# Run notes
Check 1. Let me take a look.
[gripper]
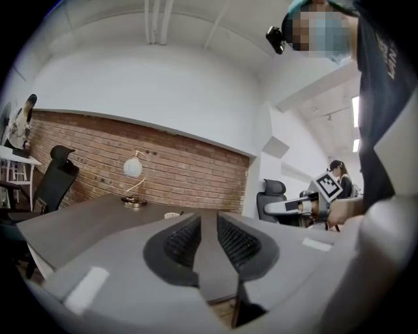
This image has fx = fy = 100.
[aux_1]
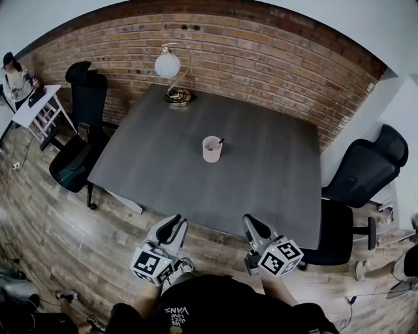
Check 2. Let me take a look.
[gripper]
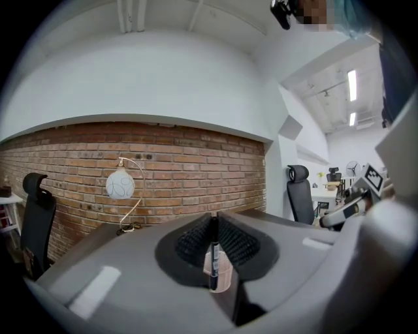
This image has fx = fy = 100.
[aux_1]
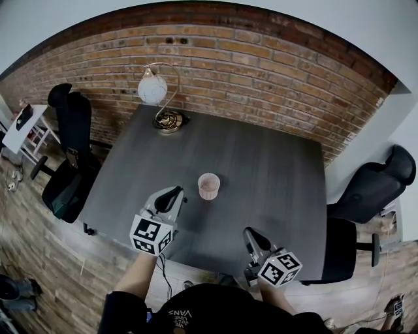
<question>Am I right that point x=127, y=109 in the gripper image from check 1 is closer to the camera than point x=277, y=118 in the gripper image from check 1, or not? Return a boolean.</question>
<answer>True</answer>
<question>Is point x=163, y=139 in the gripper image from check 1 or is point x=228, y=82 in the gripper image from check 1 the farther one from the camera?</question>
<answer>Point x=228, y=82 in the gripper image from check 1</answer>
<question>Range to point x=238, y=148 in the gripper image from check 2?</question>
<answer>Approx. 33.4 in</answer>
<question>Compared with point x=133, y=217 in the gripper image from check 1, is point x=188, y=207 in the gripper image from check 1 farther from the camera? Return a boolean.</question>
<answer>True</answer>
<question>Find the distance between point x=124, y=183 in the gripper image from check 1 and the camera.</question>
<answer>Approx. 27.6 in</answer>
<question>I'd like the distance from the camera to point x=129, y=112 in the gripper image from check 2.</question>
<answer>Approx. 16.7 in</answer>
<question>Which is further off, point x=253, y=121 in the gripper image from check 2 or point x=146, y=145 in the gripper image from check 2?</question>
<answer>Point x=253, y=121 in the gripper image from check 2</answer>
